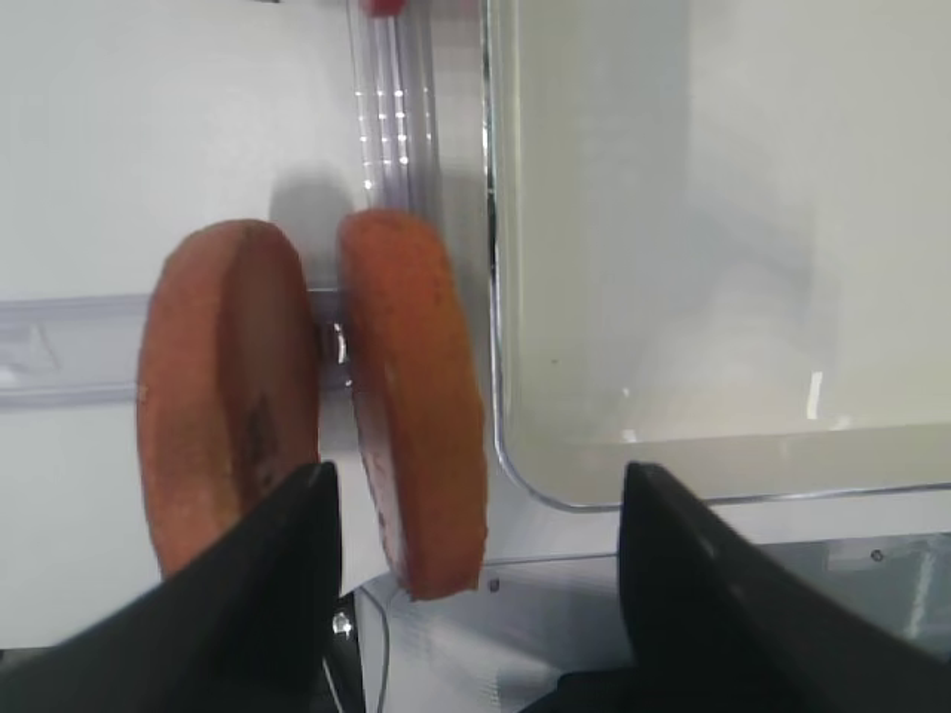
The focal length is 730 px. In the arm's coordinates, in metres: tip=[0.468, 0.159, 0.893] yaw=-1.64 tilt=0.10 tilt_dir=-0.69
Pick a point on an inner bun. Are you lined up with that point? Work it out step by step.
Inner bun: pixel (413, 398)
Spot straight below the gripper: (476, 444)
Offset right in the picture ≈ -0.012 m
Offset up in the picture ≈ 0.009 m
Picture right, in the arm's axes = (cos(yaw), sin(yaw)) = (cos(-1.64), sin(-1.64)) = (-0.069, -0.998)
Picture up, in the arm's axes = (-sin(yaw), cos(yaw)) = (0.998, -0.069)
Move = offset right * picture right + offset up * picture up = -0.012 * (-0.069, -0.998) + 0.009 * (0.998, -0.069) = (0.010, 0.011) m
Goal = tip + move = (0.468, 0.159) + (0.010, 0.011) = (0.478, 0.170) m
Length of the move = sqrt(0.010^2 + 0.011^2) = 0.015 m
Lined up (within 0.02 m)? 0.015 < 0.02, so yes
